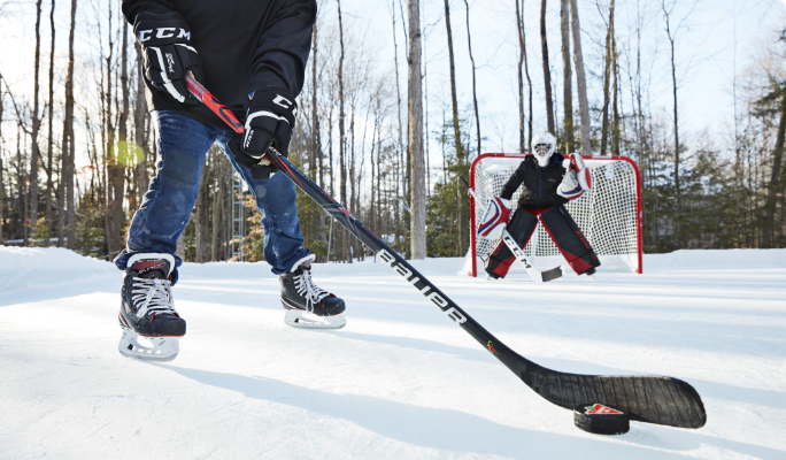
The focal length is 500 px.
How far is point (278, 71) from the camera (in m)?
1.276
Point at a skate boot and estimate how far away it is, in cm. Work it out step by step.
Pixel: (149, 309)
Endpoints: (147, 254), (152, 360)
Span in pixels = sqrt((152 - 147)^2 + (360 - 254)^2) = 106 px
True span ≈ 24.9 cm
Distance from the camera = focal length * true span / span in pixels = 500 * 24.9 / 106 = 117.5 cm
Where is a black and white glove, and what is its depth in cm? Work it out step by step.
Pixel: (168, 53)
Endpoints: (152, 13), (186, 102)
Span in pixels = sqrt((186 - 152)^2 + (102 - 13)^2) = 95 px
True span ≈ 23.8 cm
Distance from the camera = focal length * true span / span in pixels = 500 * 23.8 / 95 = 125.3 cm
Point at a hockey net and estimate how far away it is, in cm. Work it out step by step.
Pixel: (588, 211)
Endpoints: (471, 201), (639, 217)
Span in pixels = sqrt((639 - 471)^2 + (217 - 201)^2) = 169 px
True span ≈ 167.7 cm
Distance from the camera = focal length * true span / span in pixels = 500 * 167.7 / 169 = 496.2 cm
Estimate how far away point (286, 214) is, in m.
1.497
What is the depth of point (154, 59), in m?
1.222
